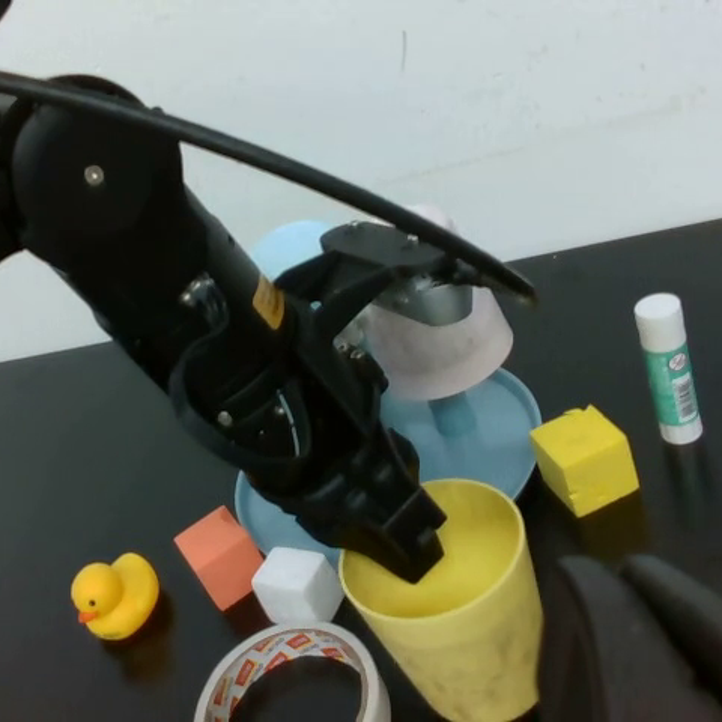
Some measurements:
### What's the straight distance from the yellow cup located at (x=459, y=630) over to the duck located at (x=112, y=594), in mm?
198 millimetres.

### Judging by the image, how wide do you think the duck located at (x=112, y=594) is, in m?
0.043 metres.

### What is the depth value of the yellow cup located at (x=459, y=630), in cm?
31.3 centimetres.

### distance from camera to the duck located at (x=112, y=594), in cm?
45.3 centimetres.

